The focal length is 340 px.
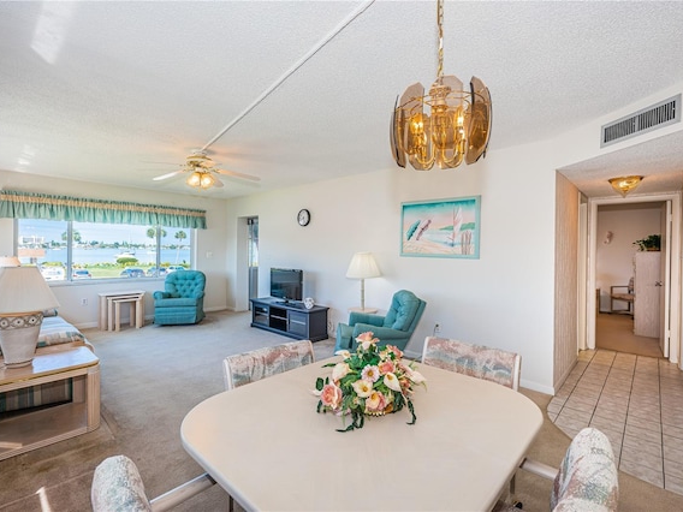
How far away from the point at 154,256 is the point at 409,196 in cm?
520

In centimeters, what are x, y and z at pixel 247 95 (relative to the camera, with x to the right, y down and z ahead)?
(-69, -117, 249)

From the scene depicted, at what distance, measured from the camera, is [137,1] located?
1.55m

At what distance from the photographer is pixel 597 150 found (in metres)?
2.85

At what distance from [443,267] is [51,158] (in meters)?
5.08

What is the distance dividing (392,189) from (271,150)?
1663 mm

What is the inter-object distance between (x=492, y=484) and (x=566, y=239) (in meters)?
3.51

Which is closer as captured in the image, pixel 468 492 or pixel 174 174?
pixel 468 492

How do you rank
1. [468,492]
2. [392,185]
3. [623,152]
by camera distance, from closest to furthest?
[468,492]
[623,152]
[392,185]

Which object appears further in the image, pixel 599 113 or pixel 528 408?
pixel 599 113

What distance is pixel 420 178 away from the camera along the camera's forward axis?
14.0 feet

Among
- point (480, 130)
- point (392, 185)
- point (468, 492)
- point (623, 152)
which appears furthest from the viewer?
point (392, 185)

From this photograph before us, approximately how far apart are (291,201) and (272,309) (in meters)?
1.93

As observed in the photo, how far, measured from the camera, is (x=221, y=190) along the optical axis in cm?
648

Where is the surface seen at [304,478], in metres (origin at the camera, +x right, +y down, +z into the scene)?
(-0.10, 0.63, 0.97)

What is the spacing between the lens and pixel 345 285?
5.23 meters

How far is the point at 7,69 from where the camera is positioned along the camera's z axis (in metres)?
2.15

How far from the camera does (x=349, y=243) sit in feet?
16.9

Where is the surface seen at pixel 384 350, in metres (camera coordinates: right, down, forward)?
(0.18, 0.41, 1.49)

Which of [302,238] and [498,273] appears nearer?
[498,273]

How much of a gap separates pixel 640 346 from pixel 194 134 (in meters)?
6.49

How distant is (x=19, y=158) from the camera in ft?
14.1

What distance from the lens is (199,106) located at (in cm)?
268
